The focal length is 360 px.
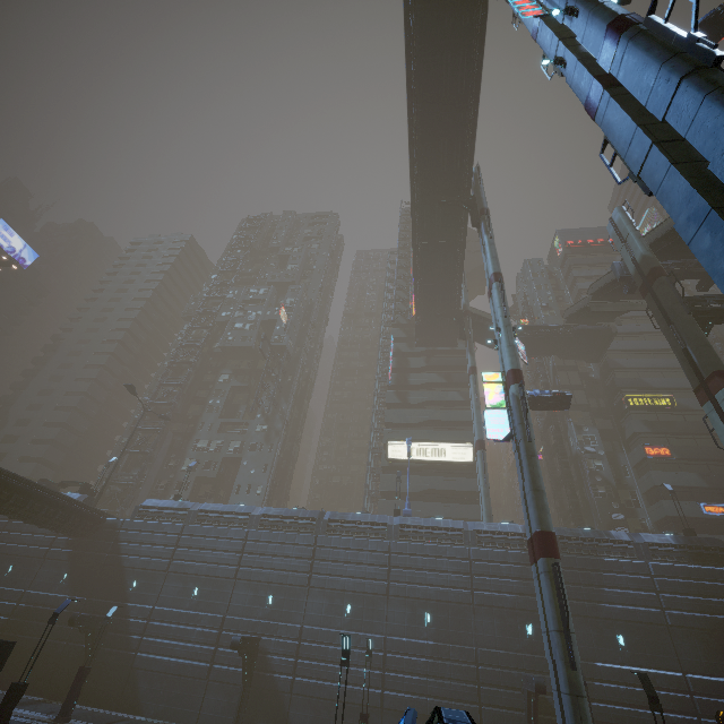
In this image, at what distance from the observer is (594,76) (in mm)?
10508

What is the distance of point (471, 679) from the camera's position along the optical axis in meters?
22.9

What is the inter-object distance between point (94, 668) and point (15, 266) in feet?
188

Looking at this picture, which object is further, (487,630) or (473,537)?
(473,537)

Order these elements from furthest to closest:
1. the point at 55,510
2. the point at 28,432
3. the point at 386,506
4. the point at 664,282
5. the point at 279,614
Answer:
the point at 28,432
the point at 386,506
the point at 55,510
the point at 279,614
the point at 664,282

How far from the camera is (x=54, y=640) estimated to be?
90.3 ft

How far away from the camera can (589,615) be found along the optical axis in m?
24.0

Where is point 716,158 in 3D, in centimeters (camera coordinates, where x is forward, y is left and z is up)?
(612, -599, 343)

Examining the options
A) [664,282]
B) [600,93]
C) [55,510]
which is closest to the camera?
[600,93]

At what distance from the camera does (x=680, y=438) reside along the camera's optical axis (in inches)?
1569

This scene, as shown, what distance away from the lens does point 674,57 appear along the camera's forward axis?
7.36 m

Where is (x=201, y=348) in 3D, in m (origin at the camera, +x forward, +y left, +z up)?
(62.06, 27.44, 2.23)

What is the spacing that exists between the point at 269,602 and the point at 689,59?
3394 centimetres

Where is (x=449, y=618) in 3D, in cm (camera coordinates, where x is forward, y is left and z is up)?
(2511, -608, -1777)

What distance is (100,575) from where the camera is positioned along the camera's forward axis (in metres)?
30.2

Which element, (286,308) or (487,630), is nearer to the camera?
(487,630)

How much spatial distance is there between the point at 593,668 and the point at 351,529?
1766 cm

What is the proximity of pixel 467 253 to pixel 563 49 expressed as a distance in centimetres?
6322

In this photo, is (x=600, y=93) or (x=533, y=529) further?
(x=533, y=529)

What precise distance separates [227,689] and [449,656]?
15.1 meters

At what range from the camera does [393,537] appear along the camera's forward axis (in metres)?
29.0

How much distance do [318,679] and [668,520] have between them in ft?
117

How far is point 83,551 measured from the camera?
31438 millimetres
